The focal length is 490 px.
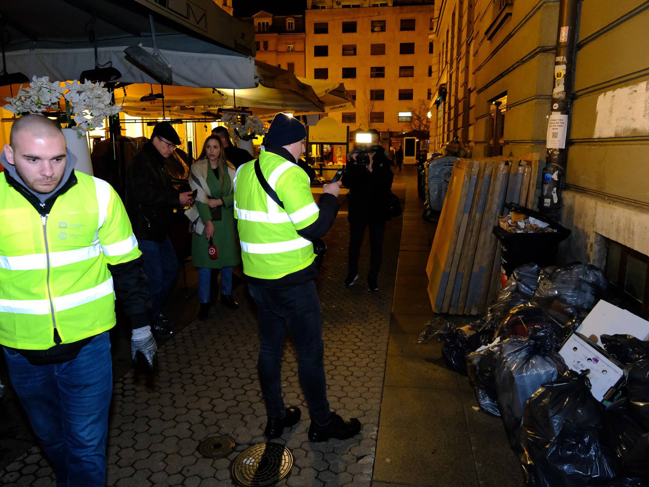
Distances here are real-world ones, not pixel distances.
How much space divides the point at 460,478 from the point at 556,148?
3335mm

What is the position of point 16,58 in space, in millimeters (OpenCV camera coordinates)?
(-3296, -1978, 5296)

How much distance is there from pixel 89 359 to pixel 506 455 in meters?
2.42

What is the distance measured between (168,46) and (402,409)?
4180 millimetres

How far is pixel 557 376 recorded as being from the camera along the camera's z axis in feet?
9.48

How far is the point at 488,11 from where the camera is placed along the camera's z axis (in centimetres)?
878

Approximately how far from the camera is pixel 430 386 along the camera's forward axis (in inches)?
152

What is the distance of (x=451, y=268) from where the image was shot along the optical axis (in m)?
5.23

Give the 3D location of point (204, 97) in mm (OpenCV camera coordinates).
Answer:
(-2027, -2462, 8366)

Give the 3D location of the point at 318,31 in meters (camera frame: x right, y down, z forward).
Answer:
(-0.72, -23.67, 55.09)

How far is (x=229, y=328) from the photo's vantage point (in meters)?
5.19

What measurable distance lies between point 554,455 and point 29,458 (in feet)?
9.78

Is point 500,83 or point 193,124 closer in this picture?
point 500,83

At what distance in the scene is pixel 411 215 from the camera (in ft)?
44.4

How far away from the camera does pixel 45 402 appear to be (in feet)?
7.44

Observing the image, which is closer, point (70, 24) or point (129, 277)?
point (129, 277)

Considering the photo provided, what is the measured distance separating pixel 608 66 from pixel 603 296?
1.97m

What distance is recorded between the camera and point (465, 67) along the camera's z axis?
13.2m

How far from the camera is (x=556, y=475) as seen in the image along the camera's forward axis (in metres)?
2.31

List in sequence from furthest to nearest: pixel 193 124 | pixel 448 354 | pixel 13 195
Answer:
pixel 193 124 > pixel 448 354 > pixel 13 195

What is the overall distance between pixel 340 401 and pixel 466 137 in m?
10.6

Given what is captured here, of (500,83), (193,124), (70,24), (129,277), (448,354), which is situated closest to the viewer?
(129,277)
